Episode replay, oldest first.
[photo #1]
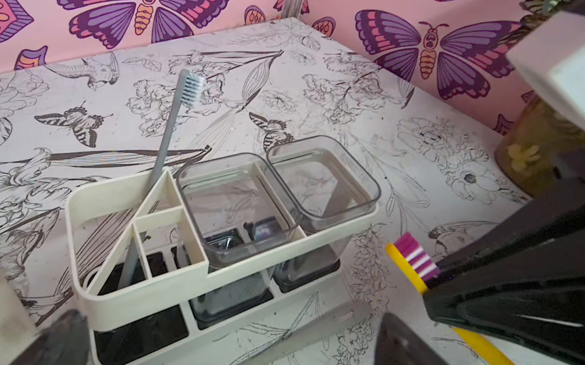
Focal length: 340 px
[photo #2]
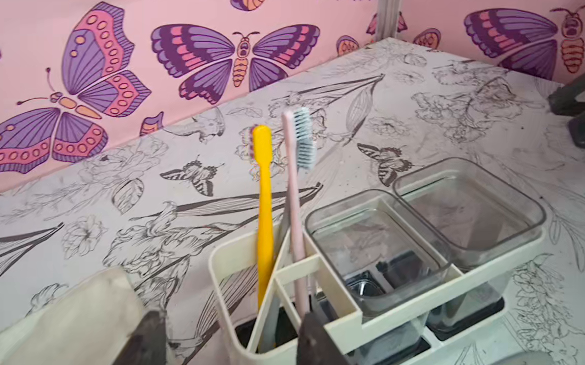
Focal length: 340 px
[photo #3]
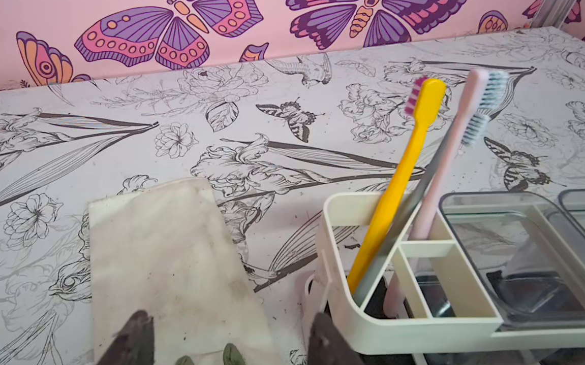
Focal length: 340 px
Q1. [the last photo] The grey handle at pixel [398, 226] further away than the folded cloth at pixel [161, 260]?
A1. No.

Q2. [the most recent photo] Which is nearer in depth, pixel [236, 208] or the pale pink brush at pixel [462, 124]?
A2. pale pink brush at pixel [462, 124]

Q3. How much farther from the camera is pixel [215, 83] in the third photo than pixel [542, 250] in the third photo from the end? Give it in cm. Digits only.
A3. 34.6

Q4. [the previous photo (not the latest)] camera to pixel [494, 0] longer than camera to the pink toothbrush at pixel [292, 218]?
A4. Yes.

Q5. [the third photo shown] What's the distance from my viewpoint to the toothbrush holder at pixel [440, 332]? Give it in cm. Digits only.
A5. 19.2

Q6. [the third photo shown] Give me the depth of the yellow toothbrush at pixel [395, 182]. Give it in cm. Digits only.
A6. 22.7

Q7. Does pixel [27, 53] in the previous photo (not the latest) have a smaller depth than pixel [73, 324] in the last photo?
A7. No.

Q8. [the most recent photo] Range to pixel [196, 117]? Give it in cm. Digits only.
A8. 45.1

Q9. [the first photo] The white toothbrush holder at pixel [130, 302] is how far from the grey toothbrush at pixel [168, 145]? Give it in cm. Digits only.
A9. 9.3

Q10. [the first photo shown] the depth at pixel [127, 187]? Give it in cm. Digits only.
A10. 22.8

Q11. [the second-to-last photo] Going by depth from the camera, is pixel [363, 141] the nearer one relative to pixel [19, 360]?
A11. No.

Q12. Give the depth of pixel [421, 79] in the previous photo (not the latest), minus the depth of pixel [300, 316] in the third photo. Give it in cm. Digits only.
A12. 37.6

